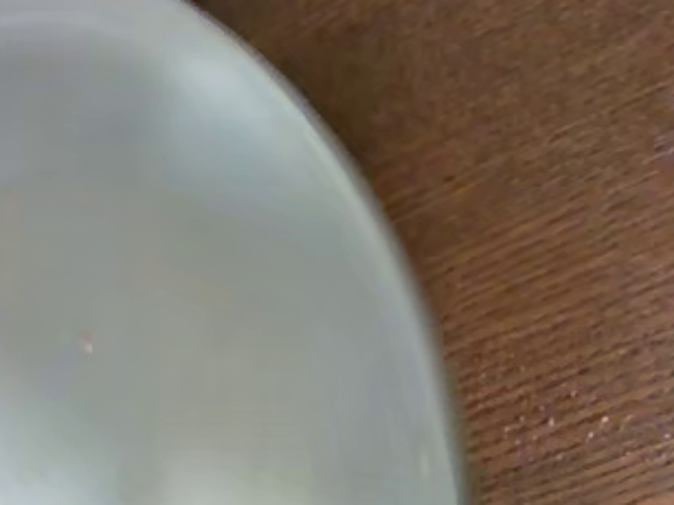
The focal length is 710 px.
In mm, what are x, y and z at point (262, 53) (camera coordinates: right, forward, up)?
(-15, 153, 41)

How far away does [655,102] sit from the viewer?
12.6cm

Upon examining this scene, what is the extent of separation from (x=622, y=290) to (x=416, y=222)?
1.68 inches

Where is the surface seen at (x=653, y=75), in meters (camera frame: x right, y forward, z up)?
(0.058, 0.126, 0.033)

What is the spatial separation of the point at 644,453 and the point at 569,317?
30 mm

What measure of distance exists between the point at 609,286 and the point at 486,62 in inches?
1.94

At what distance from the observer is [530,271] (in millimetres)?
136

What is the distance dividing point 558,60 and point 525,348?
56 mm

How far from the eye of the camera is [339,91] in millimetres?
148

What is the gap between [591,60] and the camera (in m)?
0.13

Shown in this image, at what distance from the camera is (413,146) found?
14.3 centimetres

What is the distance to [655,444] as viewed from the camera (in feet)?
0.42

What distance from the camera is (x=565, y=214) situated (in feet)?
0.44

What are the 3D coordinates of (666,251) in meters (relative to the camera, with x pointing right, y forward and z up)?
(0.062, 0.127, 0.000)

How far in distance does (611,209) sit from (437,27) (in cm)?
4.9

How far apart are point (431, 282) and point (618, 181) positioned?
0.135 feet

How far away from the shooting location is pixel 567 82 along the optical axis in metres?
0.13

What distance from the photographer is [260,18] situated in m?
0.15
